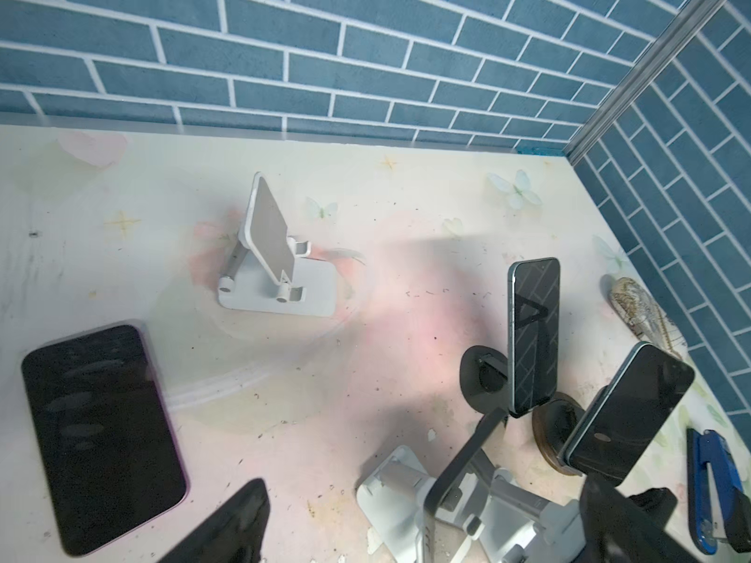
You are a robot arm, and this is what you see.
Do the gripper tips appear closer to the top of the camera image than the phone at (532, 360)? no
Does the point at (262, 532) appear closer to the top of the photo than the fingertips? no
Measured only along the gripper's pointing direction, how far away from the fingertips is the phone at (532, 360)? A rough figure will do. about 21 centimetres
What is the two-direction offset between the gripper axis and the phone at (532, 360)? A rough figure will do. right: 12 centimetres, down: 10 centimetres
